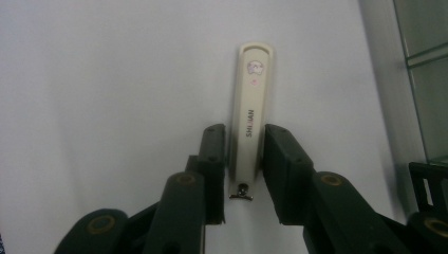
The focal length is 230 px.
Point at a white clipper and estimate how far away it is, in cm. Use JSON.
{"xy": [256, 51], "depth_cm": 10.3}
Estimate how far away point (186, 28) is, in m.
0.110
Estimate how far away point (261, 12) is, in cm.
10.9
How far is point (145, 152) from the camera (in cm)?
11.1
